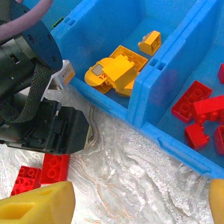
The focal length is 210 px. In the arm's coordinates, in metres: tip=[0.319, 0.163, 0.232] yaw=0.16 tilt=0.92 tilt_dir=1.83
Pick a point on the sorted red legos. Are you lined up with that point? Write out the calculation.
Sorted red legos: at (218, 107)
Where the gripper would land if lowered vertically: (162, 207)
Gap right in the picture ≈ 0.083 m
Gap up in the picture ≈ 0.114 m
Picture right, in the arm's axes = (cos(yaw), sin(yaw)) = (cos(0.16), sin(0.16)) = (0.987, 0.159)
Picture up, in the arm's axes = (-sin(yaw), cos(yaw)) = (-0.159, 0.987)
Move = gap right × picture right + gap up × picture up = 0.083 × (0.987, 0.159) + 0.114 × (-0.159, 0.987) = (0.064, 0.126) m
Goal = tip + move = (0.319, 0.163) + (0.064, 0.126) = (0.383, 0.289) m
Length of the move = √(0.064² + 0.126²) = 0.141 m
Lined up (within 0.02 m)? 0.141 ≥ 0.02, so no
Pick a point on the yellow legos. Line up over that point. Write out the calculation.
Yellow legos: at (119, 71)
Where the gripper would land if lowered vertically: (162, 207)
Gap right in the picture ≈ -0.049 m
Gap up in the picture ≈ 0.182 m
Picture right, in the arm's axes = (cos(yaw), sin(yaw)) = (cos(0.16), sin(0.16)) = (0.987, 0.159)
Picture up, in the arm's axes = (-sin(yaw), cos(yaw)) = (-0.159, 0.987)
Move = gap right × picture right + gap up × picture up = -0.049 × (0.987, 0.159) + 0.182 × (-0.159, 0.987) = (-0.077, 0.172) m
Goal = tip + move = (0.319, 0.163) + (-0.077, 0.172) = (0.242, 0.335) m
Length of the move = √((-0.077)² + 0.172²) = 0.188 m
Lined up before the move (within 0.02 m)? 0.188 ≥ 0.02, so no
